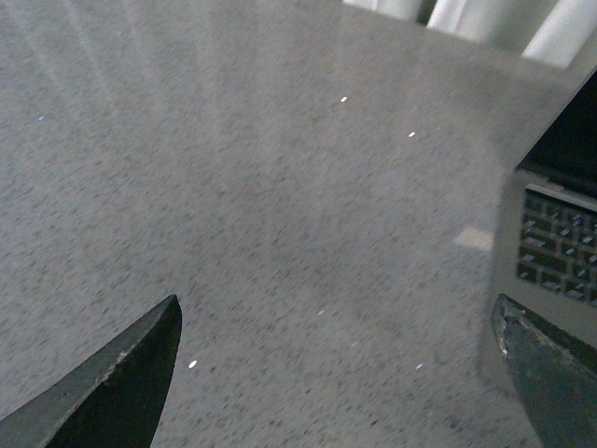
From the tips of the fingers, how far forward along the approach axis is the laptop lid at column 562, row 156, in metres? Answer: 0.245 m
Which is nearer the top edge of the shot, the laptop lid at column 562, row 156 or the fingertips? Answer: the laptop lid at column 562, row 156
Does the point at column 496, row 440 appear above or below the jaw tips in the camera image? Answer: below
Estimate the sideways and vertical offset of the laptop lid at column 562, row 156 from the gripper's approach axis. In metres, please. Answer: 0.232 m to the right, then 0.040 m down
